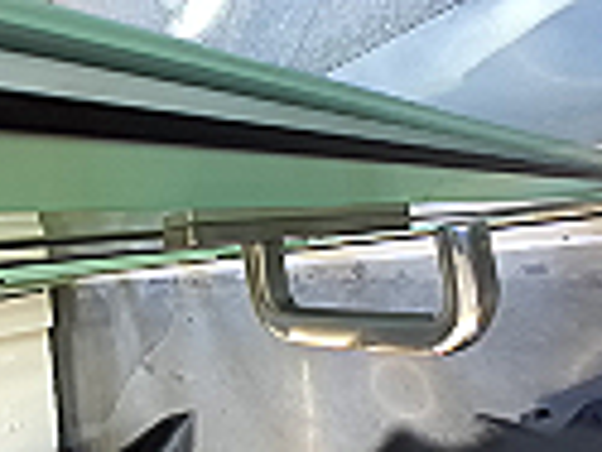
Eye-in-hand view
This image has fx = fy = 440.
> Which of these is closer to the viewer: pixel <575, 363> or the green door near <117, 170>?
the green door near <117, 170>
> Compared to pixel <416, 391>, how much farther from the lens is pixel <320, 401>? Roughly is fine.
1 ft
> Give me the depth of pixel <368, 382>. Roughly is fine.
5 ft
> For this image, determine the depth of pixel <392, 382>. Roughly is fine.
5 ft
